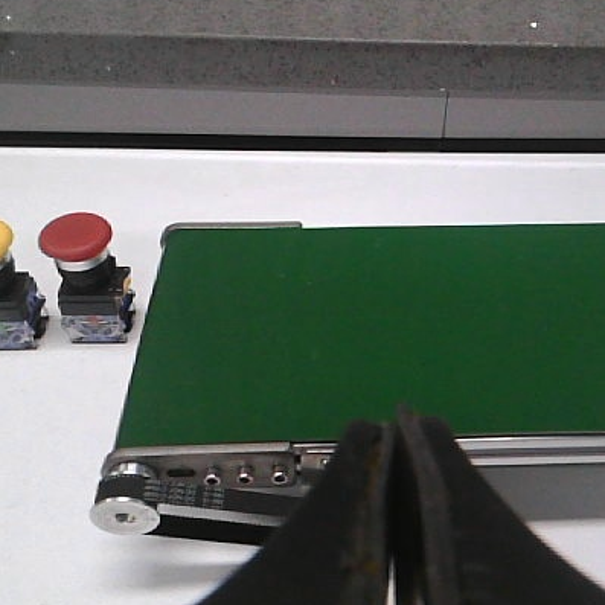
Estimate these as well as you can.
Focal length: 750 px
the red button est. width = 37 millimeters
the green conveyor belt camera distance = 373 millimeters
